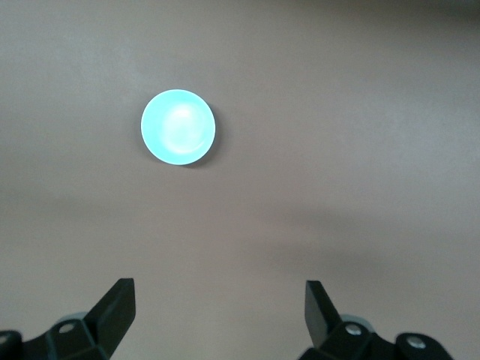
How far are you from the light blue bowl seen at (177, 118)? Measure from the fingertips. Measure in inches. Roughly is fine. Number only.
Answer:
15
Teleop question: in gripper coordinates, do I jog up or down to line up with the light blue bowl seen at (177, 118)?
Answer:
up
